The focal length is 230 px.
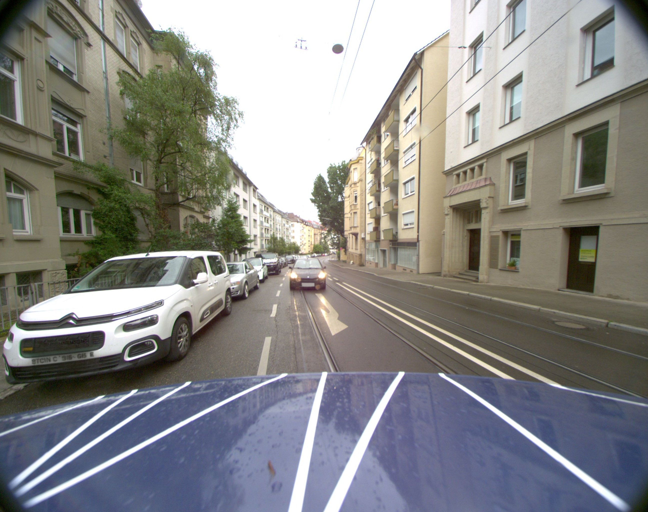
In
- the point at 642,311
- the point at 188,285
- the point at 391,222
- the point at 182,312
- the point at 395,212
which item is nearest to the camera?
the point at 182,312

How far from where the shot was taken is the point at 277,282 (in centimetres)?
1432

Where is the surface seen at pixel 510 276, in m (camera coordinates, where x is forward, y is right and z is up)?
(9.84, 8.01, -0.77)

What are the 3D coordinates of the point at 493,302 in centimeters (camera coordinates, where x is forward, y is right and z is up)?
(738, 547, -142)

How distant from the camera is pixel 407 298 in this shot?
8900 mm

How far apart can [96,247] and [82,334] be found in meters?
11.3

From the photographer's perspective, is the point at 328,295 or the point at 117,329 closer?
the point at 117,329

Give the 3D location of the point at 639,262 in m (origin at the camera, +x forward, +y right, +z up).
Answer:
(6.25, 8.62, -0.10)

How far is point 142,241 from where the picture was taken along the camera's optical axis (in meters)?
14.0

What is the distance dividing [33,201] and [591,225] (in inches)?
695

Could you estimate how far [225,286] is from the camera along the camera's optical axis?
6307 mm

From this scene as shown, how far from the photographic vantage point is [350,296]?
30.3 feet

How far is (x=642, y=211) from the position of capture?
6222mm

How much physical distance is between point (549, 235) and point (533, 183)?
7.18 ft

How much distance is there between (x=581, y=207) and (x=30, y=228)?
58.3 ft

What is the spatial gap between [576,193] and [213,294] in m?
11.8

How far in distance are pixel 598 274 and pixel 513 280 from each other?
2.75m

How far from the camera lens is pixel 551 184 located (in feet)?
27.4

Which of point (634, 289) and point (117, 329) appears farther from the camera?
point (634, 289)

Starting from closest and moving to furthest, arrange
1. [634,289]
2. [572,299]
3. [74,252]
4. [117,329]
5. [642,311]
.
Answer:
[117,329], [642,311], [634,289], [572,299], [74,252]

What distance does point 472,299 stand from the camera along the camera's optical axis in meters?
8.21

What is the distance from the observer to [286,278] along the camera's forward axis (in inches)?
647

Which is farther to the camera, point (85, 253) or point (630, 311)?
point (85, 253)
